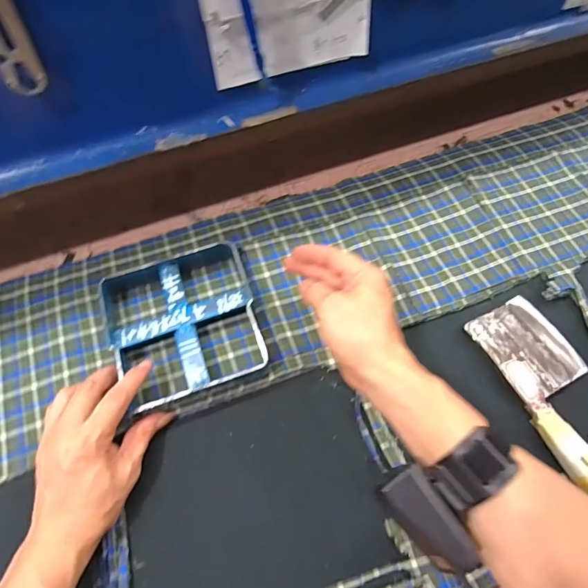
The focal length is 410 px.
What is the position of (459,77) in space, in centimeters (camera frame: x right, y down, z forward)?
(25.2, -32.9, 62.0)

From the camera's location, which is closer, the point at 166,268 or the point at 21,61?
the point at 21,61

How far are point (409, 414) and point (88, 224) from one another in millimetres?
554

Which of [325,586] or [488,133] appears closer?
[325,586]

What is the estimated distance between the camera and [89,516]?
318mm

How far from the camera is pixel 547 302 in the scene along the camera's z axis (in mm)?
451

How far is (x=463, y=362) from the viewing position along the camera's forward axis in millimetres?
421

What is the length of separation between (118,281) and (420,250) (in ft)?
1.145

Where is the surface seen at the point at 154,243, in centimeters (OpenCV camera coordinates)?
(-16.9, -6.2, 49.3)

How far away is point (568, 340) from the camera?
43.2 centimetres

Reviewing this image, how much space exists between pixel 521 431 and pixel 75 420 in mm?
408

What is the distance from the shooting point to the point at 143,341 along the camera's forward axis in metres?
0.404

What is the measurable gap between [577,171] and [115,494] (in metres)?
0.642

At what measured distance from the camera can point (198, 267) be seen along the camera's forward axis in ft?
1.545

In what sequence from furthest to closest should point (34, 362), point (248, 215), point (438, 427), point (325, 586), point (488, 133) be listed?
point (488, 133)
point (248, 215)
point (34, 362)
point (325, 586)
point (438, 427)

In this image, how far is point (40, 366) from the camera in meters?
0.417

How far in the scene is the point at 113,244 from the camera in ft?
1.637

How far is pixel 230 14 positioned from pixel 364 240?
26.0 cm

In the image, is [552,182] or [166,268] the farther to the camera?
[552,182]

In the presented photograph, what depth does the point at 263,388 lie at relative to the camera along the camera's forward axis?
0.412 m

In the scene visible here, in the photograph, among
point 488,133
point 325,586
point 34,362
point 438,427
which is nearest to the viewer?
point 438,427

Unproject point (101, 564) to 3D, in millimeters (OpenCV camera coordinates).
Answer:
(-159, 223, 336)

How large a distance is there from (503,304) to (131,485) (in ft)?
1.355
